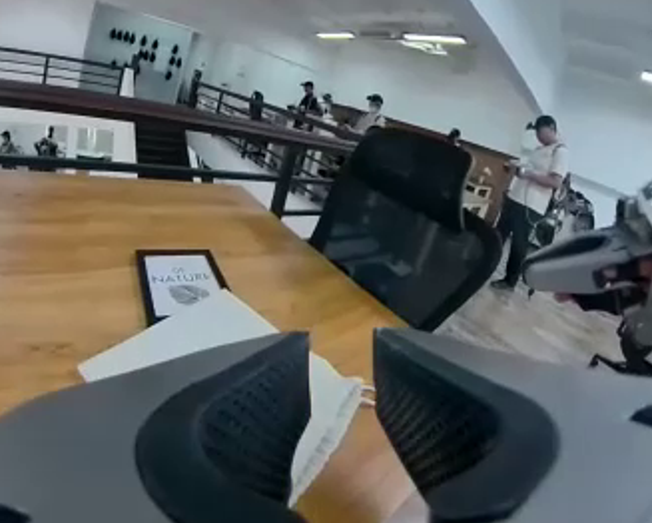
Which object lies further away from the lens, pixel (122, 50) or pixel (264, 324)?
Pixel (122, 50).
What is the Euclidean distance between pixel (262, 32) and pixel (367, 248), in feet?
21.6 ft.
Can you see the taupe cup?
Nope.
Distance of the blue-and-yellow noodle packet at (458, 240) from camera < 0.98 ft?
I can't answer that: there isn't a blue-and-yellow noodle packet in the photo.
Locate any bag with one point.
(204, 338)
